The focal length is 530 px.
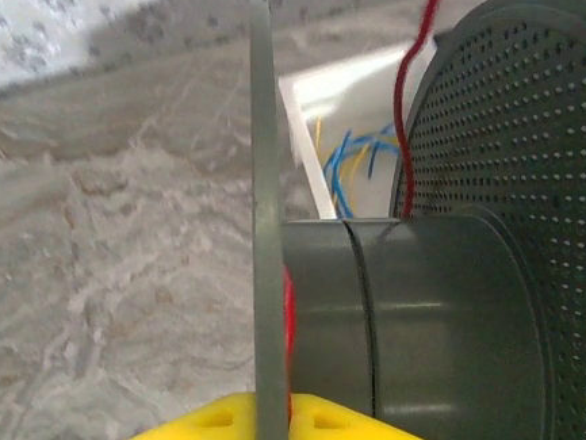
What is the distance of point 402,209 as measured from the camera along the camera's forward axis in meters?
0.22

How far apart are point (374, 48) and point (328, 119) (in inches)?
3.91

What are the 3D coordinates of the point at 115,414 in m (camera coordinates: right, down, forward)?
(-0.138, 0.151, 0.402)

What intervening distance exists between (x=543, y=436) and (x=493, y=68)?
9.2 centimetres

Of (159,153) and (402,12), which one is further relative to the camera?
(402,12)

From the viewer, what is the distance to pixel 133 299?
431mm

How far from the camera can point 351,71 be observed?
1.325ft

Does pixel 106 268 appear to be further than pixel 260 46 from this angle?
Yes

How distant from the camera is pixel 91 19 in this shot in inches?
18.11

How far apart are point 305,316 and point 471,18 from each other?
101 millimetres

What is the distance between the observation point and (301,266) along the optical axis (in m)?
0.13

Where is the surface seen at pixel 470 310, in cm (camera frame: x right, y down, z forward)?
(4.0, 2.1, 12.4)

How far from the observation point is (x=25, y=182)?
471mm

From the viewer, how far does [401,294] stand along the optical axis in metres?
0.12

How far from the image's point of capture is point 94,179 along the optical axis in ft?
1.54

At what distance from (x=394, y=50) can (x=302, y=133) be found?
0.10m

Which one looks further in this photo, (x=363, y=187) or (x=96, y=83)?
(x=96, y=83)

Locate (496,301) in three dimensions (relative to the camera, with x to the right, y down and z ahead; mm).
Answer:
(47, 19, 125)

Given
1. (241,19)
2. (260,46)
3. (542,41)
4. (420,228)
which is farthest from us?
(241,19)

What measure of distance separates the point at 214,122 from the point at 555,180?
393 mm

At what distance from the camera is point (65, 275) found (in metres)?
0.44

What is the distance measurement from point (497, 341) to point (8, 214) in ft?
1.50

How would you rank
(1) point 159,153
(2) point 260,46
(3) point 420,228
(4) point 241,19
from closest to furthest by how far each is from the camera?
(2) point 260,46
(3) point 420,228
(1) point 159,153
(4) point 241,19
